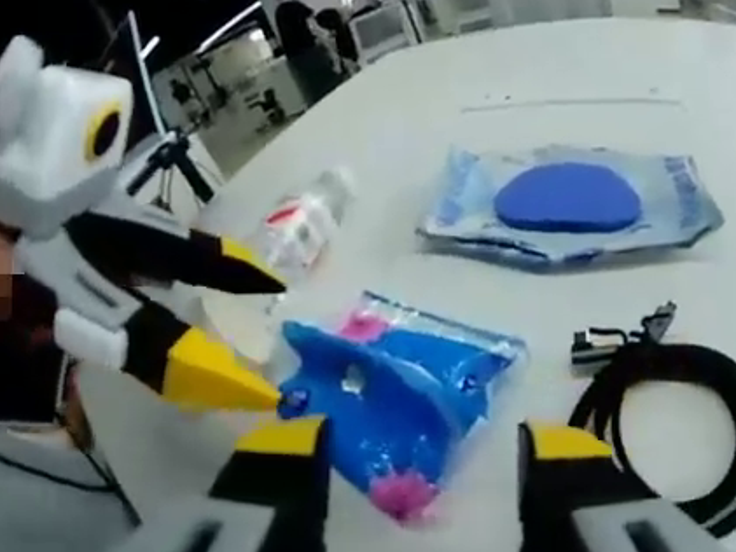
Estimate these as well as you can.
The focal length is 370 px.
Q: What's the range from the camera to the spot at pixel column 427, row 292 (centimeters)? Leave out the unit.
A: 24.8
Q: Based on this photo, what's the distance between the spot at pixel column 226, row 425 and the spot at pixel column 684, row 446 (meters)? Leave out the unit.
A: 0.284
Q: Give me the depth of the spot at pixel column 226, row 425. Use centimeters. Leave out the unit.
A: 24.2
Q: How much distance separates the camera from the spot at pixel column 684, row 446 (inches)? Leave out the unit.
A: 4.2
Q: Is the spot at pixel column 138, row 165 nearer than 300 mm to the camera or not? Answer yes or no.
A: No
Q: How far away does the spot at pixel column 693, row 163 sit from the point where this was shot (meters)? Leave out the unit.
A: 0.182
